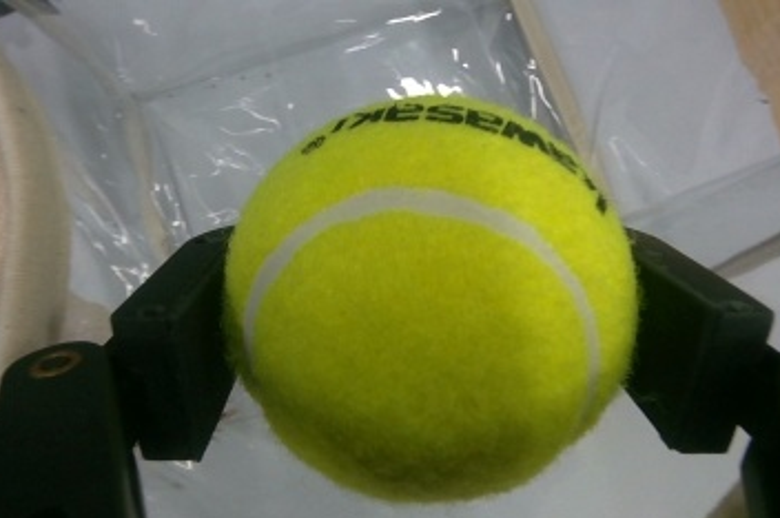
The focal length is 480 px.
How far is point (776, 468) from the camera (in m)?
0.064
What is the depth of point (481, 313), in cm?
6.3
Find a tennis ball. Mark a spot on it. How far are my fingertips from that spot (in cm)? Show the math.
Where the fingertips would meet: at (420, 293), depth ≈ 11.2 cm
Tennis ball: at (433, 293), depth ≈ 6.3 cm
Forward = object depth - fingertip depth = 6.3 - 11.2 = -4.9 cm
Right of the fingertips ≈ -0.2 cm
Down from the fingertips ≈ -0.3 cm
Distance = sqrt(forward^2 + right^2 + down^2) = sqrt((-4.9)^2 + (-0.2)^2 + (-0.3)^2) = 4.9 cm
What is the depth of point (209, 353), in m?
0.080
